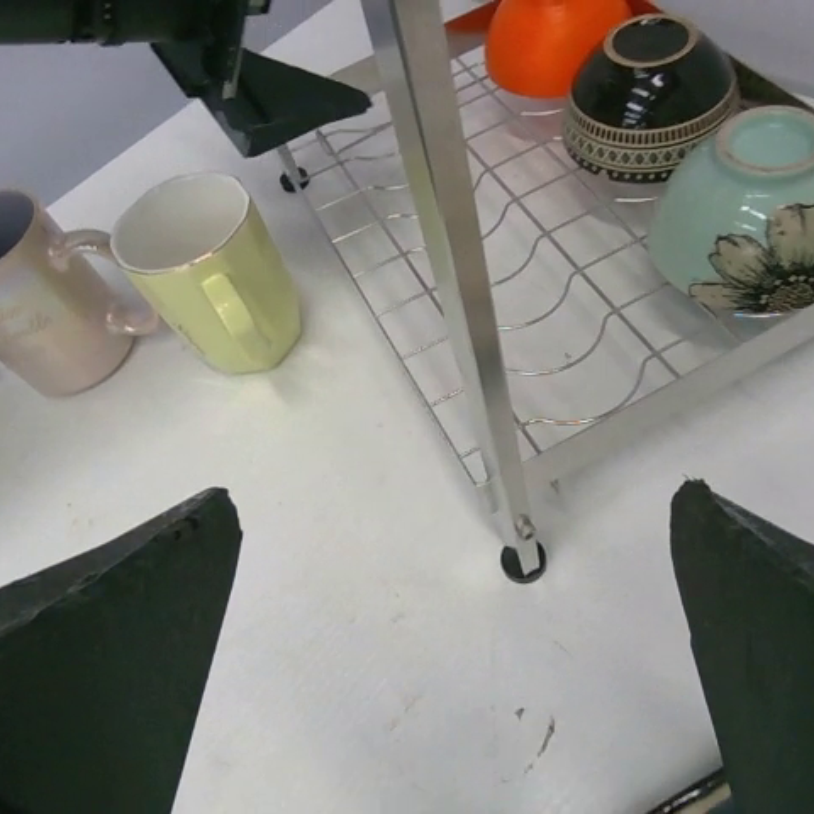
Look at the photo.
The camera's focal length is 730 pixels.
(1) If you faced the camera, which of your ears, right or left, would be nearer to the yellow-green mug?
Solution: right
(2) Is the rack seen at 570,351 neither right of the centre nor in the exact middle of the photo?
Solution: no
